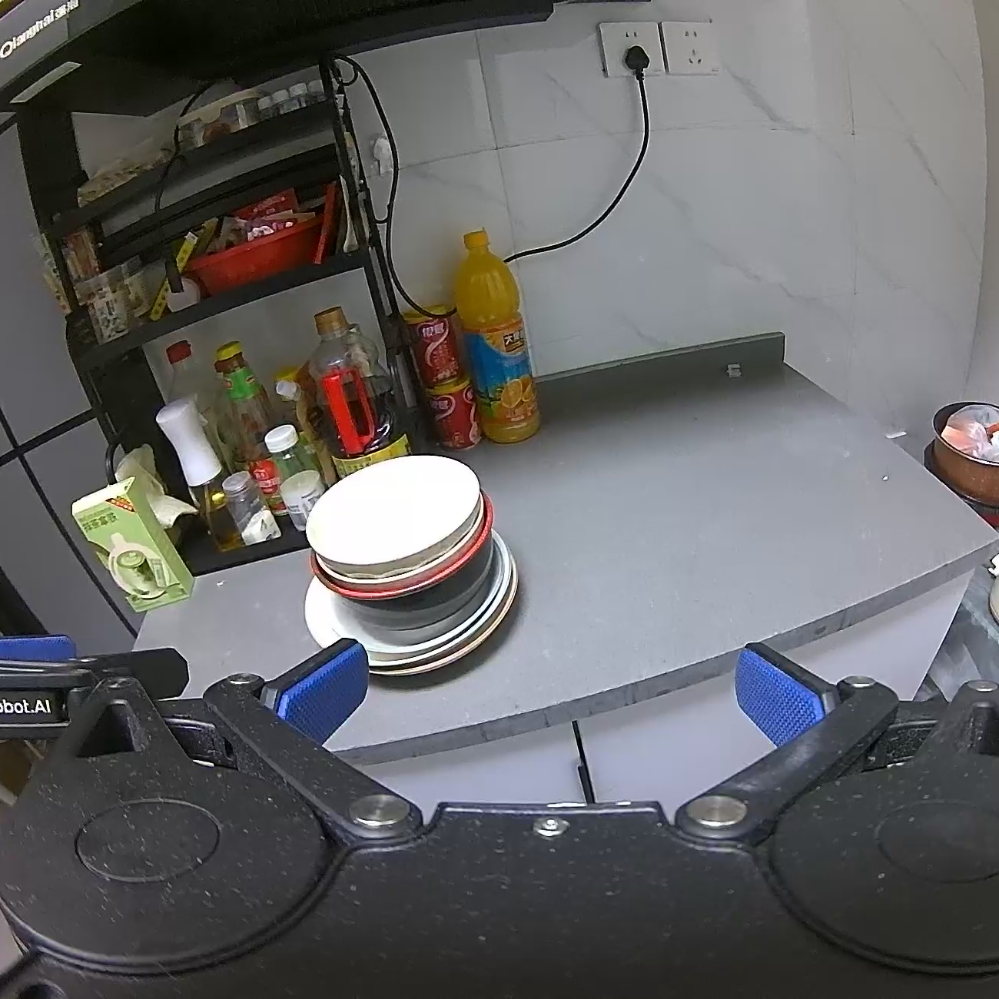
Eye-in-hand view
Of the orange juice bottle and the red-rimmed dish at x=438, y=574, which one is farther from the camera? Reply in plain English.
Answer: The orange juice bottle is further.
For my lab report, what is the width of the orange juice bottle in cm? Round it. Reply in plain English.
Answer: Approximately 7 centimetres.
